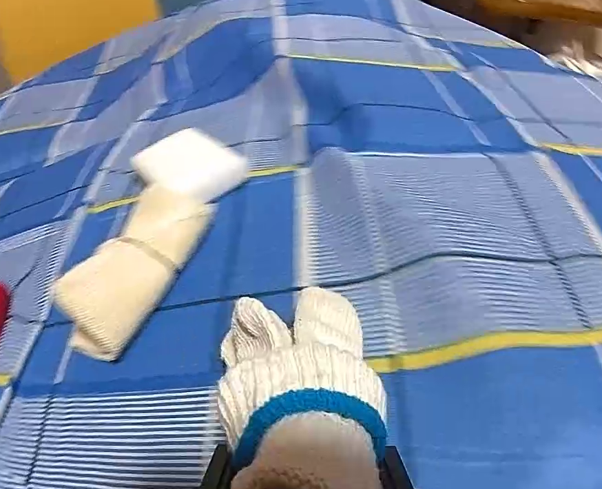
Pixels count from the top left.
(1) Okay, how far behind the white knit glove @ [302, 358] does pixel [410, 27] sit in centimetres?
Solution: 41.2
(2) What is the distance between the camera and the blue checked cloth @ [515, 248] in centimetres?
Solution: 20.0
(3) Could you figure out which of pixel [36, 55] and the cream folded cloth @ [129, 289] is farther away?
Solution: pixel [36, 55]
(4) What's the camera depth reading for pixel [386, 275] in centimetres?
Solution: 20.1
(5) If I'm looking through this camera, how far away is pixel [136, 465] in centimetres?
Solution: 14.9
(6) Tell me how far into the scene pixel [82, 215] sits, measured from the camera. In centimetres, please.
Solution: 30.1
